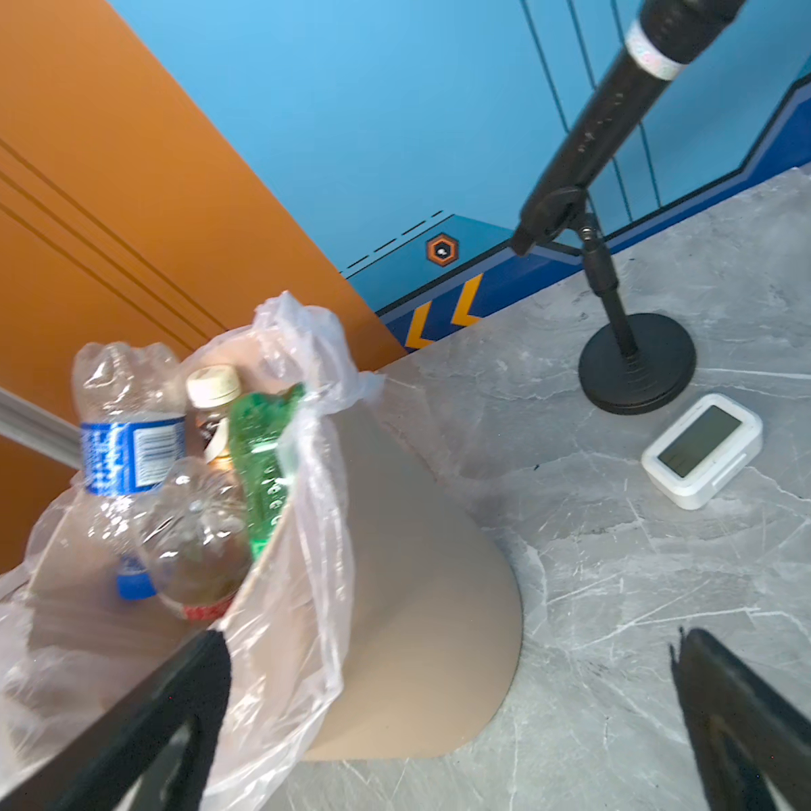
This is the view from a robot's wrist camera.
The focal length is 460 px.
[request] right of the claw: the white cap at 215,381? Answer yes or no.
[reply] no
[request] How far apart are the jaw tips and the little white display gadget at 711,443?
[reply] 34.8cm
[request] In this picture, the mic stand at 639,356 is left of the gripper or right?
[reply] right
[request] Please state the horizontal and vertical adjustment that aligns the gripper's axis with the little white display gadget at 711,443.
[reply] right 21.5cm, down 11.3cm
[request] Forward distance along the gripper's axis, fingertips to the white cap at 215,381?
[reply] 22.0cm
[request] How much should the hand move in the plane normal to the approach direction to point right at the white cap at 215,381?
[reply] left 15.6cm, down 4.5cm
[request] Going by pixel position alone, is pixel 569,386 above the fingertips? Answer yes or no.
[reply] yes
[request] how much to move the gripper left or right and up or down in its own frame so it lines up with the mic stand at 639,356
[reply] right 19.5cm, down 8.9cm
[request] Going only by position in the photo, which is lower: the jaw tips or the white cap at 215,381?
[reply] the jaw tips
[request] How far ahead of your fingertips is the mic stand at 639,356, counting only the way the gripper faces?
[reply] 36.3cm
